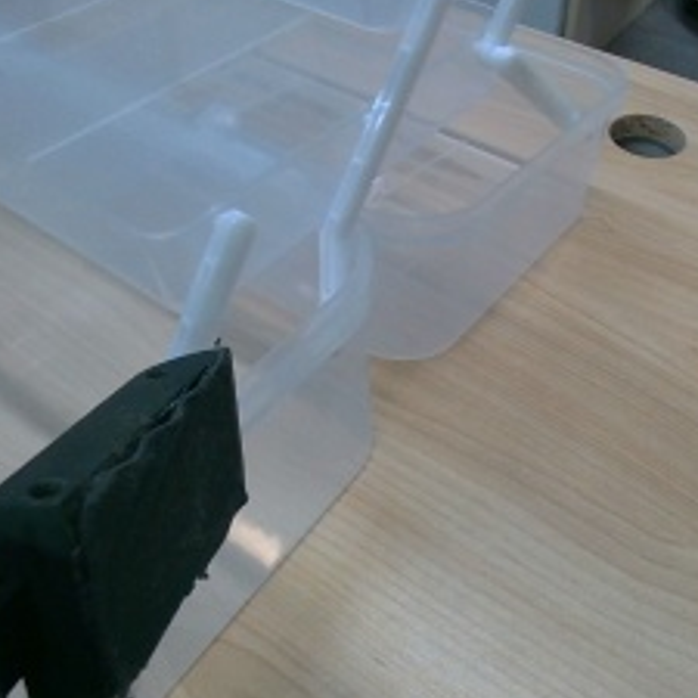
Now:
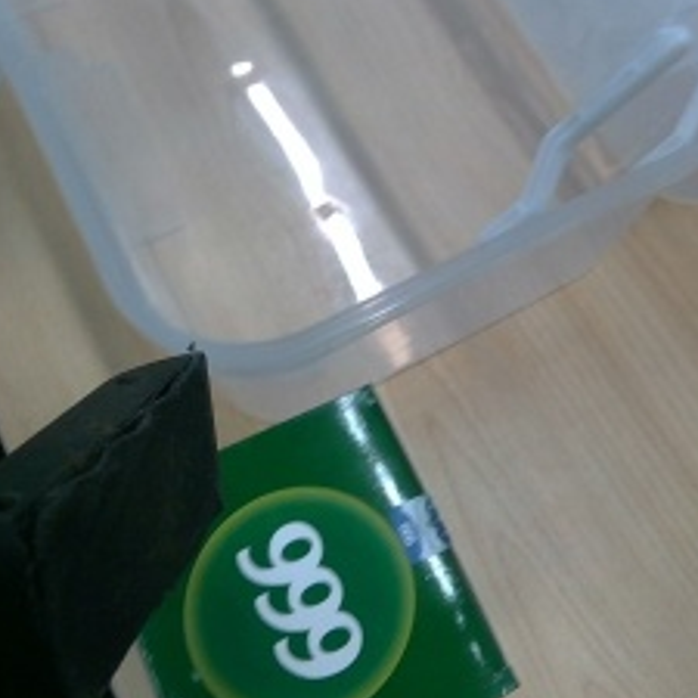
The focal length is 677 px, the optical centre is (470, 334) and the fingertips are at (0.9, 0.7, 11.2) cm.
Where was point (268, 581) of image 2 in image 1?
out of view
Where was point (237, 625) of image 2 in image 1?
out of view
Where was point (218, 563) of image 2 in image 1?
out of view
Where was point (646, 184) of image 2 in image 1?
[316, 352]
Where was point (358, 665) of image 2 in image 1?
out of view
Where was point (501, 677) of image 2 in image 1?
out of view
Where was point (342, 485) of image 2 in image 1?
out of view
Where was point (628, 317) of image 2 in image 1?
[424, 485]
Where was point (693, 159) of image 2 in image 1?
[353, 315]
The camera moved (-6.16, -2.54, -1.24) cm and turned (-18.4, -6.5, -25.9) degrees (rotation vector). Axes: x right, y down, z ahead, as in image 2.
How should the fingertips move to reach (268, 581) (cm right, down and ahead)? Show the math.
Match in image 1: out of view, so can't triangulate
Depth by eye ~ 16.2 cm
Right of the camera = (x - centre x) * depth / focal length = (268 - 470) * 16.2 / 677 = -4.8 cm
Down from the camera = (y - centre y) * depth / focal length = (581 - 334) * 16.2 / 677 = 5.9 cm
From the fingertips = (right, down, depth) - fingertips = (-4.8, 5.9, 16.2) - (0.9, 0.7, 11.2) = (-5.7, 5.2, 5.0) cm
Between the fingers? no
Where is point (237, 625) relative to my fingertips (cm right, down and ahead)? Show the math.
Match in image 1: out of view, so can't triangulate
Depth by eye ~ 15.8 cm
Right of the camera = (x - centre x) * depth / focal length = (237 - 470) * 15.8 / 677 = -5.4 cm
Down from the camera = (y - centre y) * depth / focal length = (625 - 334) * 15.8 / 677 = 6.8 cm
From the fingertips = (right, down, depth) - fingertips = (-5.4, 6.8, 15.8) - (0.9, 0.7, 11.2) = (-6.3, 6.1, 4.6) cm
Between the fingers? no
